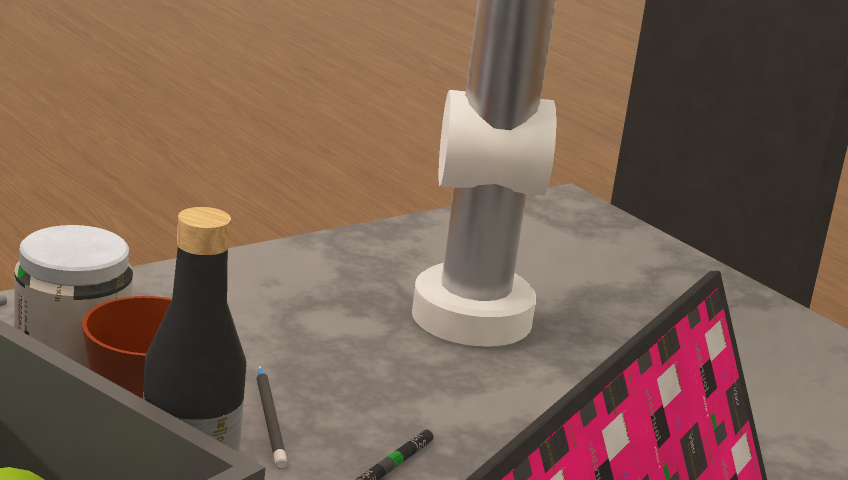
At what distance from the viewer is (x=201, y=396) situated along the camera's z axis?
35.45 inches

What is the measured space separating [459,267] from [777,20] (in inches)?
33.56

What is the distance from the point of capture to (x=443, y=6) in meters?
5.011

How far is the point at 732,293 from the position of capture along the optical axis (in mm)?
1441

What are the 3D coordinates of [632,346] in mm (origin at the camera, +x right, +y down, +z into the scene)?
(119, 61, 885)

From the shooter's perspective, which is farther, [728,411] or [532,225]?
[532,225]

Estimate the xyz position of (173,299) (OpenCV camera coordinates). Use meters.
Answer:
(-0.146, 0.035, 0.901)

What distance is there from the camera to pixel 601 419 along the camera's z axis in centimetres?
84.3

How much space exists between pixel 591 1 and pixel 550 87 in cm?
104.8

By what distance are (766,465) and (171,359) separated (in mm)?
490

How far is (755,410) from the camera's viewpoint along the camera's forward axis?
1.237m

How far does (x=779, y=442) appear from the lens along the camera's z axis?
3.917 feet

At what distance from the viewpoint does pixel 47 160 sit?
3.429 m

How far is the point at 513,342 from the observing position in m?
1.289

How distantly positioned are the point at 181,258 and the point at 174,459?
11.5 cm

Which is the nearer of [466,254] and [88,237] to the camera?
[88,237]

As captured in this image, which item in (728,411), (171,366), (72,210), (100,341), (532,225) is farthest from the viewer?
(72,210)
